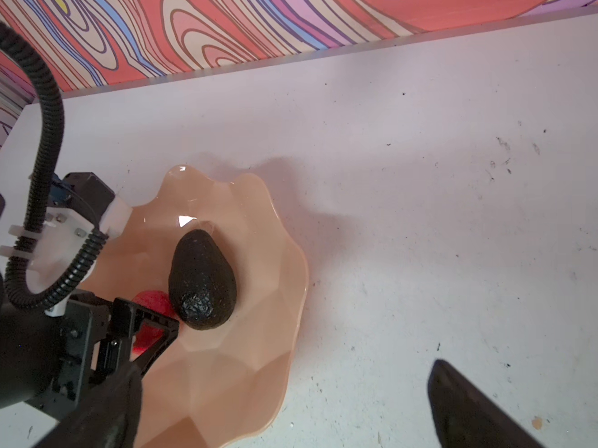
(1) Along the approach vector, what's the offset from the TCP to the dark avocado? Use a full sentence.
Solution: Counting only the direction the gripper points, the dark avocado is ahead of the jaw tips by 15.4 cm.
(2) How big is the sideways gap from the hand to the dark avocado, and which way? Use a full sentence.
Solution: The lateral offset of the dark avocado from the gripper fingertips is 6.9 cm to the left.
